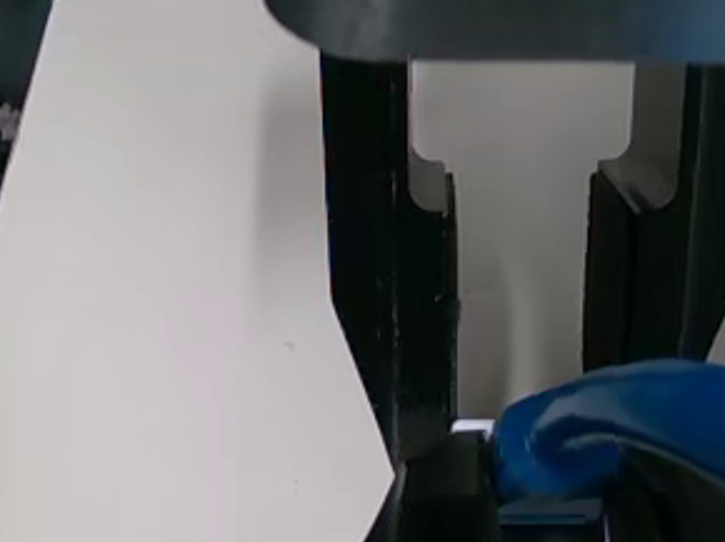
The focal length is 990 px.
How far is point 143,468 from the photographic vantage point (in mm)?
158

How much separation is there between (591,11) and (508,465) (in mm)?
45

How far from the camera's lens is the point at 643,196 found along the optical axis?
11.2 centimetres

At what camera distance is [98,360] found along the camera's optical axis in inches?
6.66

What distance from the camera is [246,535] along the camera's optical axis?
0.490 ft

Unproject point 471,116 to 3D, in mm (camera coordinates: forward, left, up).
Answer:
(178, -20, 27)

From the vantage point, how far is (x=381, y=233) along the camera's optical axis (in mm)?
108

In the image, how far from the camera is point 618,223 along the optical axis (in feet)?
0.38

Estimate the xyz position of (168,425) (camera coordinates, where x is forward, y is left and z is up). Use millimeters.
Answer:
(161, 31, -26)

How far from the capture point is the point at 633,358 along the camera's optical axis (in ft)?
0.38

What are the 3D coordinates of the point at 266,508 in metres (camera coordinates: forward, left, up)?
(0.151, 0.015, -0.037)

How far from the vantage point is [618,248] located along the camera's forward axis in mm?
115

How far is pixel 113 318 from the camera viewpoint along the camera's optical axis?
0.17 meters

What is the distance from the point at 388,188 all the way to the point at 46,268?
0.309 ft

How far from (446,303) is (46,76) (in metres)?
0.12
